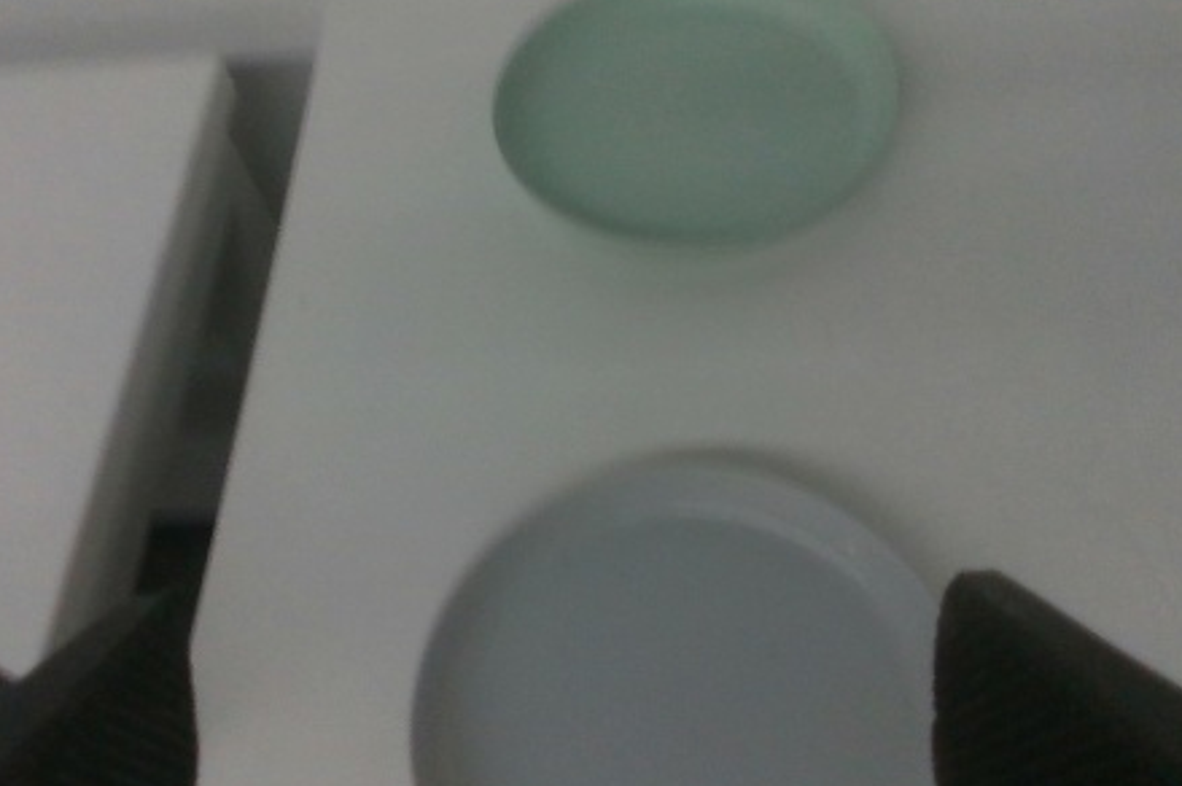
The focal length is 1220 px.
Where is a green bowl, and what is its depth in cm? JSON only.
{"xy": [698, 90], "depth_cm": 56.4}
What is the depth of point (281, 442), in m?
0.502
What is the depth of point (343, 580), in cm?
46.5
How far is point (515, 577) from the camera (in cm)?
45.0
